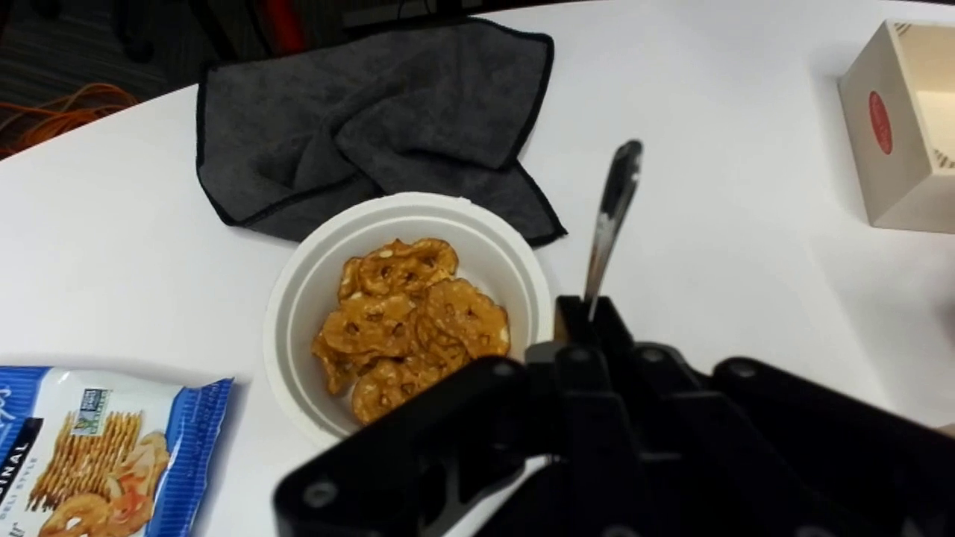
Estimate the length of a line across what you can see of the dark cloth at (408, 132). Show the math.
Actual span ≈ 25.9 cm
Opposite edges: (196, 132), (530, 132)
Span in the image = 530 - 196 = 334 px
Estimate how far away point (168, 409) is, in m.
0.308
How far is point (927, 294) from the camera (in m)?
0.352
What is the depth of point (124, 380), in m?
0.319
